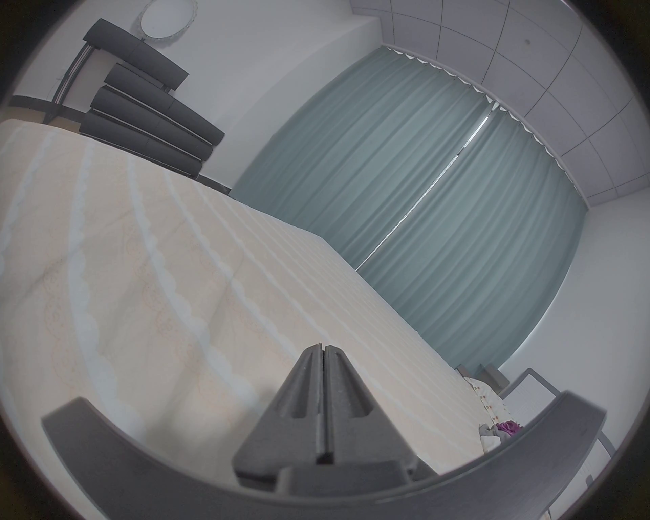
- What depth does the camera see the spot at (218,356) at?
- About 109 millimeters
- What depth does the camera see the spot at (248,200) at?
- About 1772 millimeters
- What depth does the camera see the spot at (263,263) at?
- About 285 millimeters
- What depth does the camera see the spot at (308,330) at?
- About 226 millimeters
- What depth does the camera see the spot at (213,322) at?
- About 129 millimeters
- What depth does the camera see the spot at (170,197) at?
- About 206 millimeters
